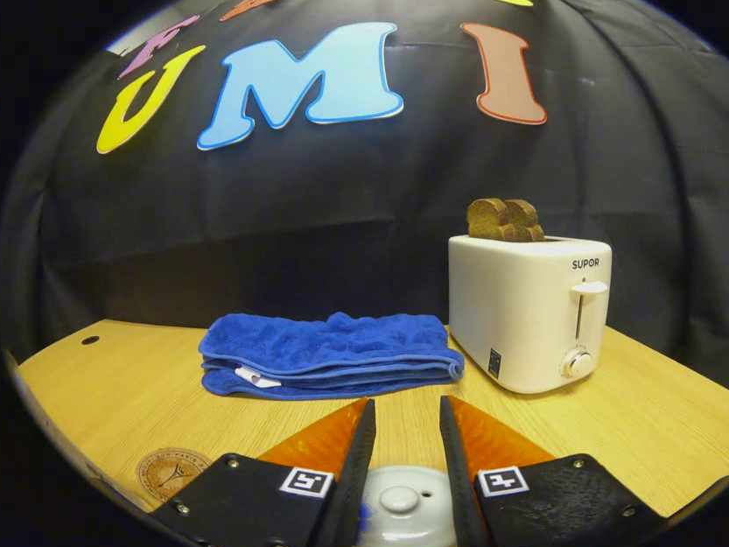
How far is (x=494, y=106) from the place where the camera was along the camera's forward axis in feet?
1.226

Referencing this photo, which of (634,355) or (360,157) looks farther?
(360,157)

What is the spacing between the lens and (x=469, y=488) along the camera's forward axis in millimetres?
56

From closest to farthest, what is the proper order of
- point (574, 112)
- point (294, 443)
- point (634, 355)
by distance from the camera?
point (294, 443) → point (634, 355) → point (574, 112)

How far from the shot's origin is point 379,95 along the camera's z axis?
14.43 inches

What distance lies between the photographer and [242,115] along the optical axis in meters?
0.376

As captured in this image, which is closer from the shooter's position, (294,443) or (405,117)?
(294,443)

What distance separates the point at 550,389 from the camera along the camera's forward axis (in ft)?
0.691

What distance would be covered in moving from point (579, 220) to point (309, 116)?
52.4cm

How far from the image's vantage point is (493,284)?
0.805 ft

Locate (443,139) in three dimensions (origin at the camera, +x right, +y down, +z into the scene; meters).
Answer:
(0.117, -0.245, 0.387)

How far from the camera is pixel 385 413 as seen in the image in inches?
8.89

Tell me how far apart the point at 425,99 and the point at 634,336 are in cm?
64.0

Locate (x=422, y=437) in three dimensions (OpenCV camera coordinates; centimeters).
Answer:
(4.1, 15.1, 18.7)

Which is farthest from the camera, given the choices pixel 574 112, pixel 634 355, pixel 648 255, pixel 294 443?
pixel 574 112

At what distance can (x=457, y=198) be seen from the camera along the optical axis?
0.408m

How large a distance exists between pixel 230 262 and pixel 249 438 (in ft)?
1.062

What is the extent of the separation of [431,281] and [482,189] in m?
0.192

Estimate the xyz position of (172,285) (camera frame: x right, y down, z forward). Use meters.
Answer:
(-0.370, 0.023, 0.443)

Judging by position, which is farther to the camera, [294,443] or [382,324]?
[382,324]

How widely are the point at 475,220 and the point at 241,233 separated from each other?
13.90 inches

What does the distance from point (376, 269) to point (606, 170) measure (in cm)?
49.9

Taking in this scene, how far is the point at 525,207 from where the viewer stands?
0.890 ft
